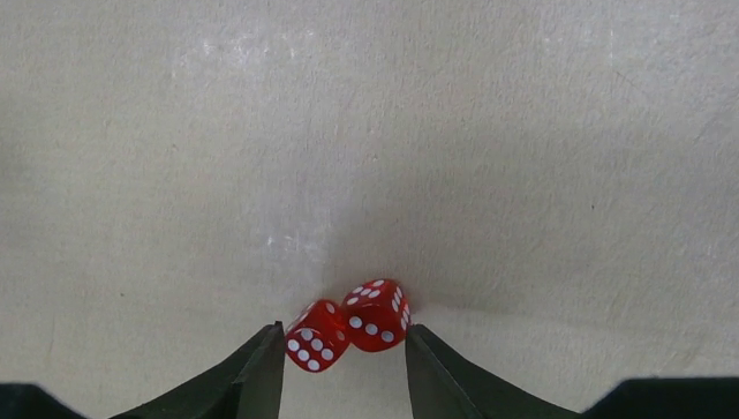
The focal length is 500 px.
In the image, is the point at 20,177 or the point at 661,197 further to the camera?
the point at 20,177

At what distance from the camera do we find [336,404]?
7.44 inches

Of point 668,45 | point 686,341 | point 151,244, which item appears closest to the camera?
point 668,45

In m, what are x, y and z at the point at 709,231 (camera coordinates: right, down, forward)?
(0.096, 0.006, 0.144)

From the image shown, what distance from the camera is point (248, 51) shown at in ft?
0.506

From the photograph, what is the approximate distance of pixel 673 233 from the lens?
0.146m

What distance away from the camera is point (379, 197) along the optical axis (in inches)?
6.31

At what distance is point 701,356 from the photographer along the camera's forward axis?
0.155 metres

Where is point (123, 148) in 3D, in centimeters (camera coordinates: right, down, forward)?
(-8.7, -2.2, 17.3)

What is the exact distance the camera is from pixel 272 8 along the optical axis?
14.9cm

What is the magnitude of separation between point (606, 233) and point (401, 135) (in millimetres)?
67

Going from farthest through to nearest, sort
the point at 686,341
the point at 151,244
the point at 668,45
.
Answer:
the point at 151,244 → the point at 686,341 → the point at 668,45

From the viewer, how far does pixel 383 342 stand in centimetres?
15.6

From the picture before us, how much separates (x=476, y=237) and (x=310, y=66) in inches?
2.89

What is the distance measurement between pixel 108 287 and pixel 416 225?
126mm

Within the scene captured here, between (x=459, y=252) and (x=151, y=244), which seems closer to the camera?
(x=459, y=252)

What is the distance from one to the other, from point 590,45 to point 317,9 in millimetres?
77

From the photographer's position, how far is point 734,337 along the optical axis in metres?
0.152

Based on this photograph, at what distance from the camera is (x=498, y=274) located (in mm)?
160

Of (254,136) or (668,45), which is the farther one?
(254,136)

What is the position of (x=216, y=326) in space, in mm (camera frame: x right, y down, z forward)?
(-59, 44, 189)

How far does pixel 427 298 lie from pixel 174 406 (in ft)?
0.334

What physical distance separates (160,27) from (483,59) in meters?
0.101
